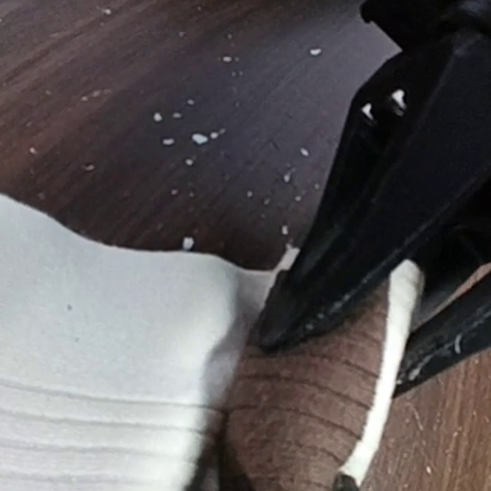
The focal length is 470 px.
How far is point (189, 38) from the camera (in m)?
0.166
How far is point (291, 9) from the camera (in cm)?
22.2
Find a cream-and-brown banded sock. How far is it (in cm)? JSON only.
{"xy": [310, 404], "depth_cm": 8.8}
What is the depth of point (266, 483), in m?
0.080
